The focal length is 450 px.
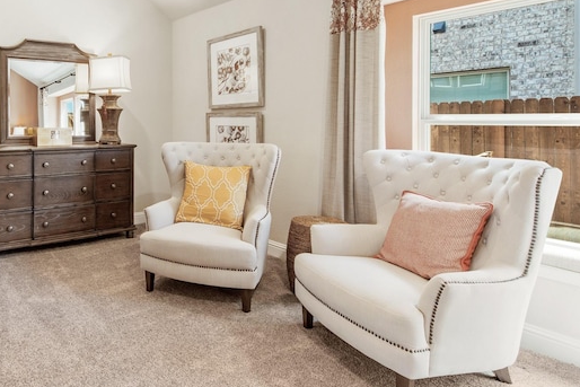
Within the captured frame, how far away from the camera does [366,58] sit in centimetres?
289

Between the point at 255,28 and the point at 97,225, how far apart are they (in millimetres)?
2272

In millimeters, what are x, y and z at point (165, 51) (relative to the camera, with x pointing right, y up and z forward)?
(-1396, 1591, 4911)

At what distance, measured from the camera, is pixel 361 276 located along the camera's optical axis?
203 cm

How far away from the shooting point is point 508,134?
2716 millimetres

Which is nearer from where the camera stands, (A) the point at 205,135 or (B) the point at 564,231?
(B) the point at 564,231

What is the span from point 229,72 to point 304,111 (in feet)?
3.43

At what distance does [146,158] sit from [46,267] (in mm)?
1840

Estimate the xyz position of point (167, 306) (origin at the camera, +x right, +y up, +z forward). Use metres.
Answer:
(-0.74, -0.67, 2.70)

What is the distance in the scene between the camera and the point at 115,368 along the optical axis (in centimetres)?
202

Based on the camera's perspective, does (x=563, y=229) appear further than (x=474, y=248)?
Yes

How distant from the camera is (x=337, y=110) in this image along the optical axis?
3.07 m

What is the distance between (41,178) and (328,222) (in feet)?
8.17

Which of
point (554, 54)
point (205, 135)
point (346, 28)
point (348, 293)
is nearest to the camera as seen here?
point (348, 293)

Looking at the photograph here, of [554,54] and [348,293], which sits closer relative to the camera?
[348,293]

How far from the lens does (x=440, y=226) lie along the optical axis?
2.07m

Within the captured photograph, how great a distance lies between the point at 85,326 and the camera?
241 centimetres

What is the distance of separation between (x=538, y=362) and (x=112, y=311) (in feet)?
7.38

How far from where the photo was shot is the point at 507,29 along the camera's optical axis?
106 inches

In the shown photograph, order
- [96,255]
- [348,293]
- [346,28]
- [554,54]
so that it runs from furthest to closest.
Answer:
1. [96,255]
2. [346,28]
3. [554,54]
4. [348,293]

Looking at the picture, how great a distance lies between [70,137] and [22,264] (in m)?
1.27

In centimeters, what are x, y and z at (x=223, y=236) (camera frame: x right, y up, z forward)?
(-41, -26, 278)

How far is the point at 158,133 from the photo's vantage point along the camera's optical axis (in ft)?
16.3
